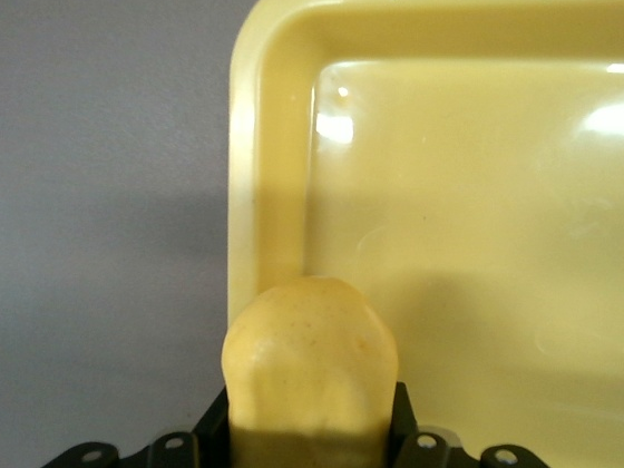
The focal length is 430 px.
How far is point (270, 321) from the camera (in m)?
0.12
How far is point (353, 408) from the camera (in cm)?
11.7
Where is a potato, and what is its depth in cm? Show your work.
Location: (309, 389)
Opposite edges: (228, 399), (392, 399)
Size in pixels = 392 − 228 = 164 px
Actual size ≈ 4.7 cm
Distance from the camera = focal length × actual size / size in pixels = 430 × 4.7 / 164 = 12.3 cm
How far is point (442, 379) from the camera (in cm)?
20.2
